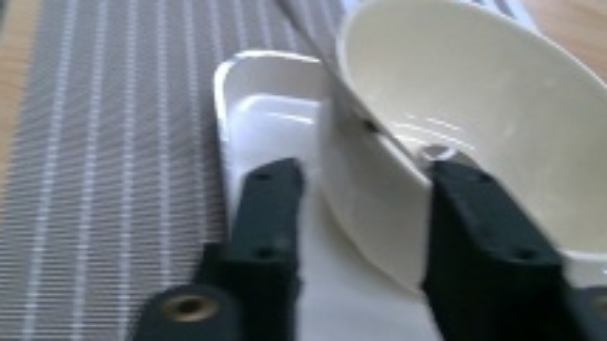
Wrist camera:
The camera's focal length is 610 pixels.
### What's the depth to the bowl at pixel <503, 114>? Round it. Spell it out.
Twenty-five centimetres

### From the viewpoint of this shot, is the surface at <376, 229> under 10 centimetres away?
No

### Find the real distance, not the image one, between the surface at <376, 229> and the bowl at pixel <503, 114>. Round it. Spell it out.
Ten centimetres

### What's the depth of the surface at <269, 212> in this frame? Round it. Spell it out.
Nine centimetres

### How far off is the surface at <306, 232> from whoever took this picture? Round it. Spell it out.
Twenty-two centimetres

